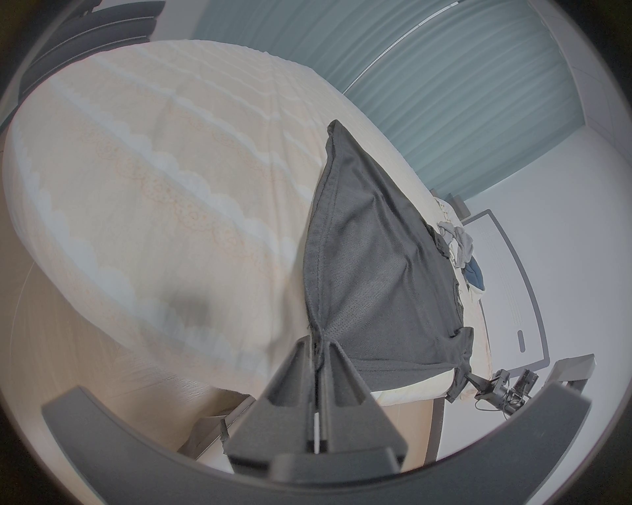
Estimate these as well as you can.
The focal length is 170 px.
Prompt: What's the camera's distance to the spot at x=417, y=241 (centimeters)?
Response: 32.3 centimeters

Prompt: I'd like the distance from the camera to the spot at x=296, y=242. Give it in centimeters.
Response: 13.2 centimeters

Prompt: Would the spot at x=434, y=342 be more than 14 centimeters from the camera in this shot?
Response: yes

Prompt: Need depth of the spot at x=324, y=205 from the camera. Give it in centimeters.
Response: 16.5 centimeters

